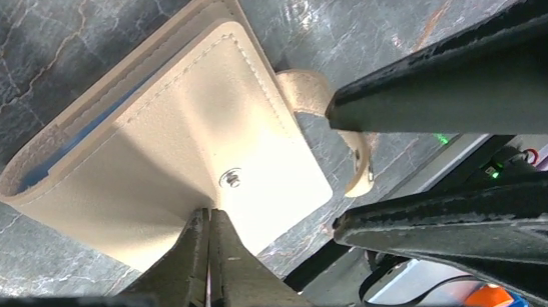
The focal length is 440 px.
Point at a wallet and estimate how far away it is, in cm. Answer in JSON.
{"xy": [177, 141], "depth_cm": 11.7}
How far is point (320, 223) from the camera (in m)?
0.24
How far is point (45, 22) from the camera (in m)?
0.10
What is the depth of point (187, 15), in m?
0.11
